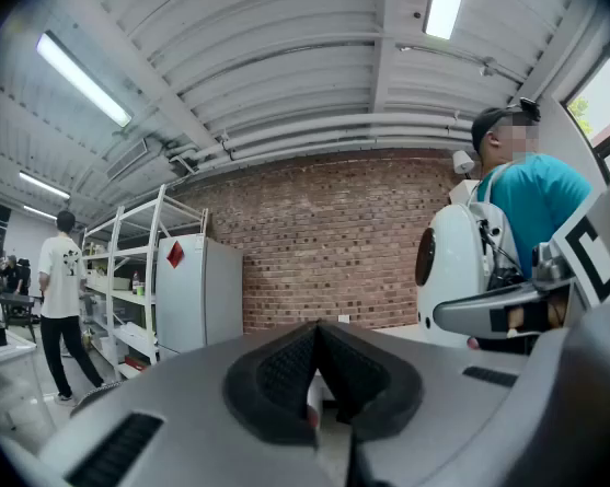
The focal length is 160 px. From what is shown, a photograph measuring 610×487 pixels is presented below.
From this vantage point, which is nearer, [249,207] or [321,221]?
[321,221]

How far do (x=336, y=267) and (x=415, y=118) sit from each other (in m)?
1.644

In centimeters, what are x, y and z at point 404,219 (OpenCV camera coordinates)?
(97.0, -23.8, 145.2)

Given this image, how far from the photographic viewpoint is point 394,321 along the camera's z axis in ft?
4.140

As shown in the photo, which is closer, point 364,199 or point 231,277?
point 231,277

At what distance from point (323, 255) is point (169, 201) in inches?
69.78

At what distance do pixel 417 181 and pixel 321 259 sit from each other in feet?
4.451

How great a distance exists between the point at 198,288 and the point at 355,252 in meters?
1.284

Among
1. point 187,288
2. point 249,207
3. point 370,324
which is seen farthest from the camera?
point 249,207

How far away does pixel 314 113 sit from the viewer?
1629 millimetres

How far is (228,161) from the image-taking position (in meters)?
1.731

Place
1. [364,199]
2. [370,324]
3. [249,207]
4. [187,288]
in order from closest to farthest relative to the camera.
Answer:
1. [187,288]
2. [370,324]
3. [364,199]
4. [249,207]

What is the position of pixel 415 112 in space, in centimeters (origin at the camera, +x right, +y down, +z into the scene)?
(129.2, -158.2, 142.6)

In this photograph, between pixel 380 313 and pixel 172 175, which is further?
pixel 172 175

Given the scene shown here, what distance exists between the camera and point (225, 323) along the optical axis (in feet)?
3.911

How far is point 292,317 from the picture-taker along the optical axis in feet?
4.717

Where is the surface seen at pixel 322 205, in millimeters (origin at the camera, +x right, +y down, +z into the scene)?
(175, -388, 1639)

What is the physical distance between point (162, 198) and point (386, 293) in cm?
216.0

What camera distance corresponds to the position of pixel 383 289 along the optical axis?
4.420ft

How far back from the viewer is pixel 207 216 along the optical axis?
1791mm

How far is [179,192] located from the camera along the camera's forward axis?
83.90 inches

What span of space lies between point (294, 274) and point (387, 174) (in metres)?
1.432

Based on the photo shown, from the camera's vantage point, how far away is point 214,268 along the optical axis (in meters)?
1.157
